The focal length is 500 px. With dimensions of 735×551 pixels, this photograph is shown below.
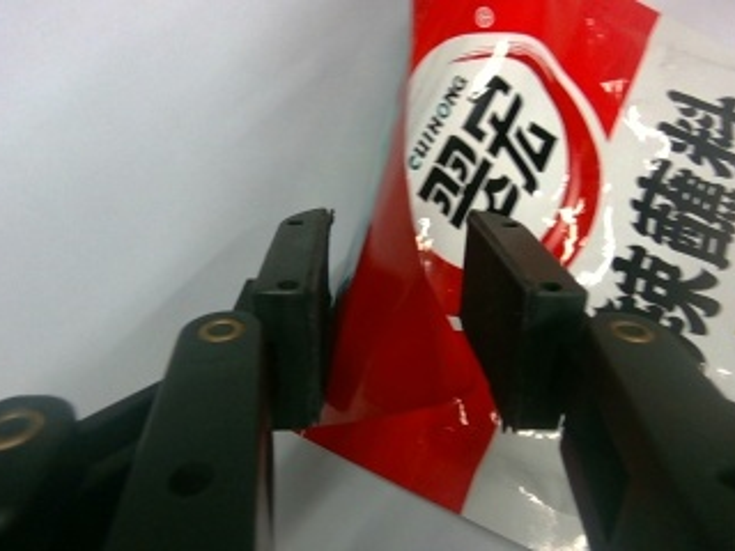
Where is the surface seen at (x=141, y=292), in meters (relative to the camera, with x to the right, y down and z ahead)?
(-0.050, 0.004, 0.111)

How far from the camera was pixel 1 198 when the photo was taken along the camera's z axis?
0.366ft

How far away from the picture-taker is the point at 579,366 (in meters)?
0.076

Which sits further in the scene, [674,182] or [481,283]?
[674,182]

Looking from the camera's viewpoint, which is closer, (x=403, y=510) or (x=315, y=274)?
(x=315, y=274)

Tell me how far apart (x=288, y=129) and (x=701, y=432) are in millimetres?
106

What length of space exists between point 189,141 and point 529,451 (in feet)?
0.351

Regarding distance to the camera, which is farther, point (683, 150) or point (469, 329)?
point (683, 150)

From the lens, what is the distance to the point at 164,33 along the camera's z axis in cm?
12.9

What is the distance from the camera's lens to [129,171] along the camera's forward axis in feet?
0.386

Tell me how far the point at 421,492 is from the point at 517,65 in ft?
0.350

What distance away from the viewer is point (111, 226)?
0.114m

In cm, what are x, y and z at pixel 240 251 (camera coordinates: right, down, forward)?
(-3.0, -0.6, 11.6)

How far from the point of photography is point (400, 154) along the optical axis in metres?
0.115

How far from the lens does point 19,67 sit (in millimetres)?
121

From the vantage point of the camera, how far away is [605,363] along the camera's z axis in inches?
2.68

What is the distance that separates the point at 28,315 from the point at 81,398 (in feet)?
0.071

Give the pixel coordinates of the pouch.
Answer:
[586, 198]
